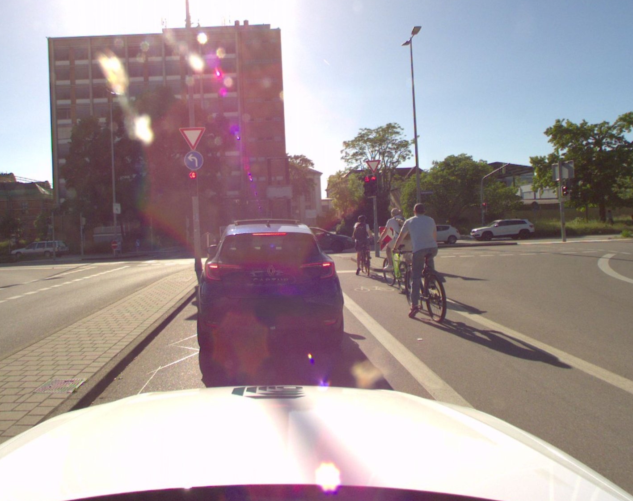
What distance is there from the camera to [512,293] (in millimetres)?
9549

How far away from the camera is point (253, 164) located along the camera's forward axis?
256 feet

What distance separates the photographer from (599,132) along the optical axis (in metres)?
50.6

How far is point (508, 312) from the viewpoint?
7.73 meters

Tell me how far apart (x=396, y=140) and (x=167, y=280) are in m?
65.8

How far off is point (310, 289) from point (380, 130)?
66289mm

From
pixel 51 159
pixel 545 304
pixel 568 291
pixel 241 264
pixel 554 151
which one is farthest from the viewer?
pixel 51 159

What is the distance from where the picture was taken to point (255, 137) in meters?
77.9

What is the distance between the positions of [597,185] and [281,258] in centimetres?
4931

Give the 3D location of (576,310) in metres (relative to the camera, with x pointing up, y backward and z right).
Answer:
(-0.94, -7.91, 4.21)

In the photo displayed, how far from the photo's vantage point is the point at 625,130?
4850cm

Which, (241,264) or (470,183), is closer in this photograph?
(241,264)

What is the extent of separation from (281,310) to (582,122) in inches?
2078

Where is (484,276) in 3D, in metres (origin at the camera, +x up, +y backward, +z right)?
(-0.64, -12.31, 4.34)

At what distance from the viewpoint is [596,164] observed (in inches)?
1829

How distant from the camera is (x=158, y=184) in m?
48.7

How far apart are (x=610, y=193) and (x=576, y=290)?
140 feet

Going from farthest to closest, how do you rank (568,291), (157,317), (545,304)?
(568,291), (545,304), (157,317)

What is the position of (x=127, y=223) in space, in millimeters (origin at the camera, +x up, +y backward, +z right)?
(3420, -53566, -24881)

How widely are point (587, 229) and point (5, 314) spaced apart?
42787 millimetres

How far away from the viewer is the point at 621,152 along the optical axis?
4859 cm

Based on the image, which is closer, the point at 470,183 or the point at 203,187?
the point at 470,183

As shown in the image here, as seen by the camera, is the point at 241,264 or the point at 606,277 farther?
the point at 606,277
